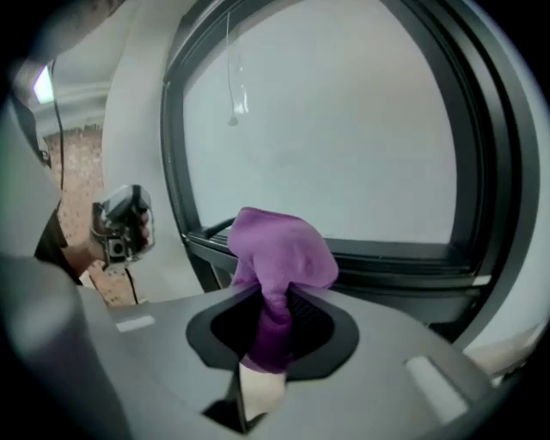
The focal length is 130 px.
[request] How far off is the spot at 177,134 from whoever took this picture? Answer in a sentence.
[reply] In this image, the depth of the spot at 177,134 is roughly 44.5 cm.
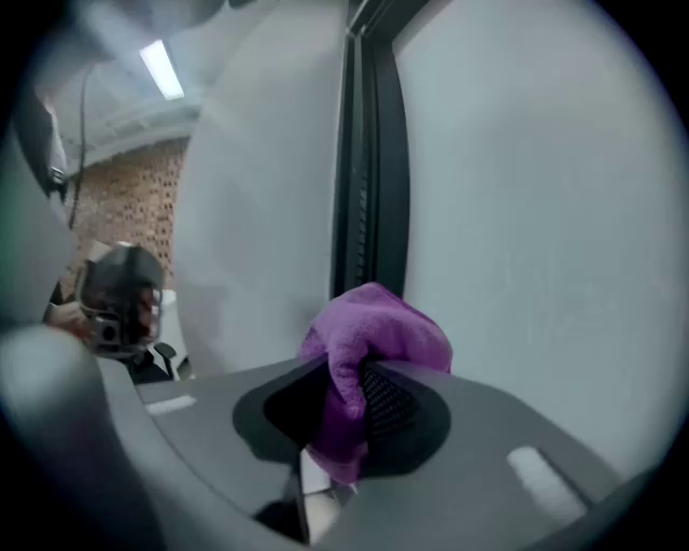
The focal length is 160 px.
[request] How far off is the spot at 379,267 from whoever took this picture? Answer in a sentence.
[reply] In this image, the depth of the spot at 379,267 is roughly 21.8 cm.
